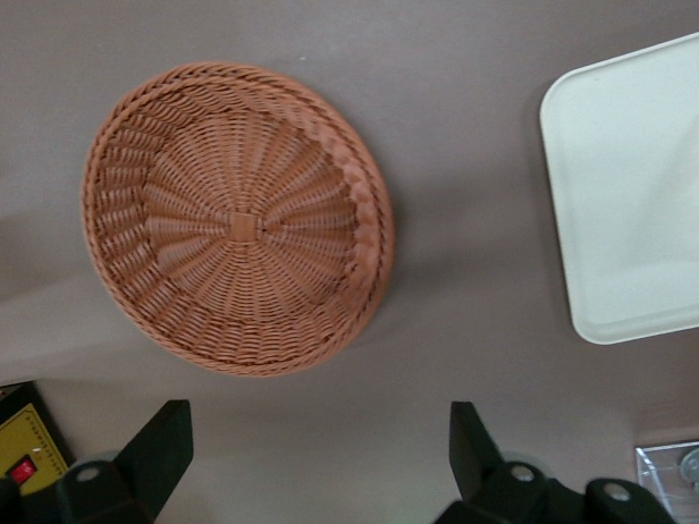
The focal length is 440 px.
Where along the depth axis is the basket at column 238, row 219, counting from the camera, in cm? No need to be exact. Roughly 44 cm
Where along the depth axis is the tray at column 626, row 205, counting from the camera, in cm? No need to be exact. Roughly 40 cm
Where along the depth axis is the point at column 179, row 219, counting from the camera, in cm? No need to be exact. Roughly 45 cm
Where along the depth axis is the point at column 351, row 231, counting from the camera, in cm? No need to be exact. Roughly 43 cm
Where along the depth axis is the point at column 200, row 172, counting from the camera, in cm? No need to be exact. Roughly 43 cm
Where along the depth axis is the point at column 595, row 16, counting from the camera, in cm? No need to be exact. Roughly 36 cm
